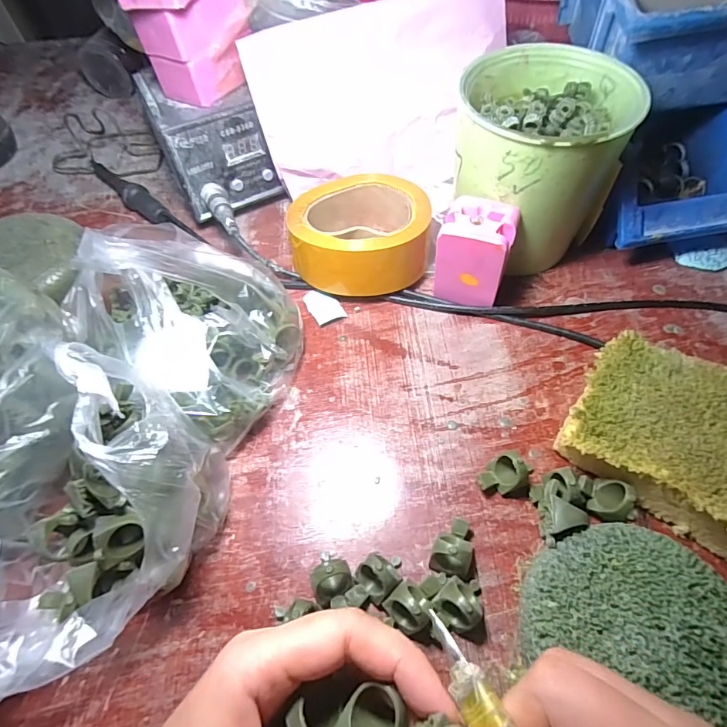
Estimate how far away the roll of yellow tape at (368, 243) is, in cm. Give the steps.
Edge pixels: (285, 220), (432, 220)
True size ≈ 11.8 cm
Size in the image = 432 − 285 = 147 px
Focal length ≈ 460 px
Distance from the camera = focal length × true size ÷ size in the image = 460 × 11.8 ÷ 147 = 36.9 cm
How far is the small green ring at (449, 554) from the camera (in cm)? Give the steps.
Edge pixels: (461, 519), (461, 579)
True size ≈ 3.2 cm
Size in the image = 579 − 519 = 60 px
Distance from the camera = focal length × true size ÷ size in the image = 460 × 3.2 ÷ 60 = 24.5 cm
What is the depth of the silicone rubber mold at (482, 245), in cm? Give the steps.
Edge pixels: (486, 199), (458, 304)
True size ≈ 7.8 cm
Size in the image = √((486 − 458)² + (304 − 199)²) = 109 px
Distance from the camera = focal length × true size ÷ size in the image = 460 × 7.8 ÷ 109 = 32.9 cm
